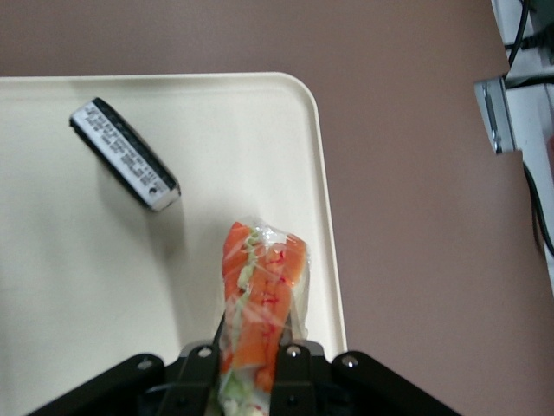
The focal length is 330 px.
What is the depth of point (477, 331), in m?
0.333
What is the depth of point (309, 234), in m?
0.291
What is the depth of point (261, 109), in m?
0.285
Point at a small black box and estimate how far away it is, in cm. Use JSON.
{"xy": [125, 156], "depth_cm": 20.5}
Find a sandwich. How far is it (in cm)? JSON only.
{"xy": [260, 299], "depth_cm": 14.1}
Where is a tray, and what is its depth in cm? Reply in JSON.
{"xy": [53, 286], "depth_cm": 24.1}
